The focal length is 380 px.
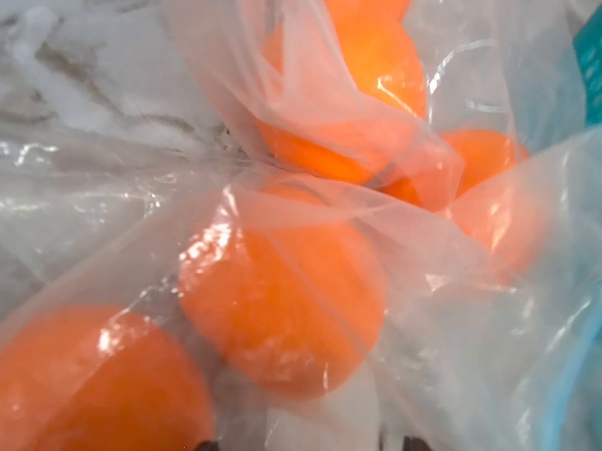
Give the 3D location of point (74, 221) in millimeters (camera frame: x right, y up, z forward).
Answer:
(-88, 1, 151)

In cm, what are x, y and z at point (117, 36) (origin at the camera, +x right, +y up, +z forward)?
(-8.6, 8.2, 18.4)

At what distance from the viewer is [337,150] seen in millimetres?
136

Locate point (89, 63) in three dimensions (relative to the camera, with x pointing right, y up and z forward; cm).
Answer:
(-9.4, 6.7, 17.5)

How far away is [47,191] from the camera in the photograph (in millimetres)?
151

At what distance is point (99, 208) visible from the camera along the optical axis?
6.13 inches

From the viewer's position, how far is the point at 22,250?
14.1 centimetres

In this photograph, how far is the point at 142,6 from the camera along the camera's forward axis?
19.4 centimetres

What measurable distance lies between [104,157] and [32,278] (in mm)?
53

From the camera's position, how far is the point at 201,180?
0.570ft

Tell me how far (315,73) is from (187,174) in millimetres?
77

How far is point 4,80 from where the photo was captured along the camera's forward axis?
159mm

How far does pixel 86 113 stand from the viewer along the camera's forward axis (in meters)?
0.167

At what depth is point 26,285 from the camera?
13.8 centimetres

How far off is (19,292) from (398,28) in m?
0.166
